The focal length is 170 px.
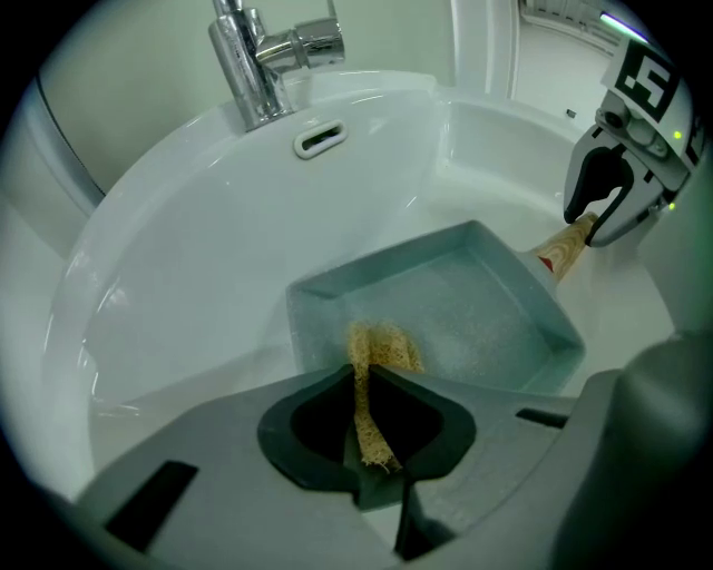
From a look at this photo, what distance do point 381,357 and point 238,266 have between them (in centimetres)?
11.8

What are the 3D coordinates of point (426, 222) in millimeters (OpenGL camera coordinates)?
(87, 80, -200)

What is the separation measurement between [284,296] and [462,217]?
9.19 inches

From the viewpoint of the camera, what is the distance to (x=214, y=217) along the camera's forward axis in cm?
8.1

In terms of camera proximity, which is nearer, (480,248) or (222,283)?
(222,283)

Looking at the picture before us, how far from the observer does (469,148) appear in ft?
0.714

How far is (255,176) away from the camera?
0.089m

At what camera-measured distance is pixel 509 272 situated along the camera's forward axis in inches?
5.01

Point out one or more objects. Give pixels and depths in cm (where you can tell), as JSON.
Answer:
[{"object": "square grey-green pan", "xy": [446, 306], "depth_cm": 14.2}, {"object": "chrome faucet", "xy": [262, 61]}]

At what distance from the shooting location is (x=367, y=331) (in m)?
0.118

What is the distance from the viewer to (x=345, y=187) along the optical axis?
14.1 centimetres

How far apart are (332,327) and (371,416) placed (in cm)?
7.7

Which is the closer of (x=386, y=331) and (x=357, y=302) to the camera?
(x=386, y=331)

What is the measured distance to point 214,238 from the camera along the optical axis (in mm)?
85

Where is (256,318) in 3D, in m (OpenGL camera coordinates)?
(-0.082, -0.028, -0.123)

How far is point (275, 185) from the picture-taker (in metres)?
0.100

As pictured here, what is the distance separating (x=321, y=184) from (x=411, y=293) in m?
0.124

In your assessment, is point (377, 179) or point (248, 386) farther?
point (377, 179)
